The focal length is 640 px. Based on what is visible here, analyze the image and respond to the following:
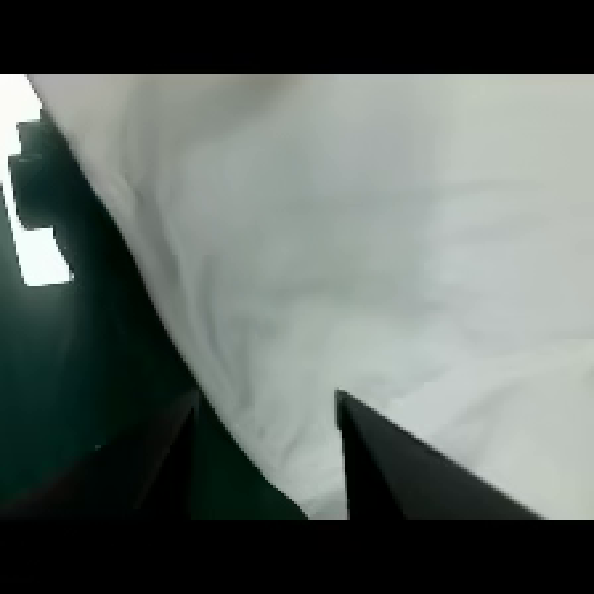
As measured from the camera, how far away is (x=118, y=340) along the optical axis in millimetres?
232

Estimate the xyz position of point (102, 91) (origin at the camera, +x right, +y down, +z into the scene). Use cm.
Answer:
(-5.4, -6.7, 19.7)

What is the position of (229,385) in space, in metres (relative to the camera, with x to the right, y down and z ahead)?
(-0.019, 0.031, 0.253)

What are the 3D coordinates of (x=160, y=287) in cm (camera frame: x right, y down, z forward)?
(-4.2, -0.7, 22.9)

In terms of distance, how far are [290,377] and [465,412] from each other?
9.3 centimetres

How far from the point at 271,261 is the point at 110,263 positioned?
0.058 meters

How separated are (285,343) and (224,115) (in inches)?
3.63

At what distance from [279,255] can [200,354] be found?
48 mm

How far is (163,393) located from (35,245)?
0.073 m

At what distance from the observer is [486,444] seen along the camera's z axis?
0.312 m

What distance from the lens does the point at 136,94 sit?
200 mm

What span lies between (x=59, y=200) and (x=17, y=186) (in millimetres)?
13

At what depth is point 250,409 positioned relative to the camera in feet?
0.855

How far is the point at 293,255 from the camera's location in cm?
23.8

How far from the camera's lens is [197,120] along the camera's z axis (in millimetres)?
208

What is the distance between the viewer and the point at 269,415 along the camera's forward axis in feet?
0.874

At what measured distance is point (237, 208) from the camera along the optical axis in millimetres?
225

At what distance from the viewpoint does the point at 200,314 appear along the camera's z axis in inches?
9.32
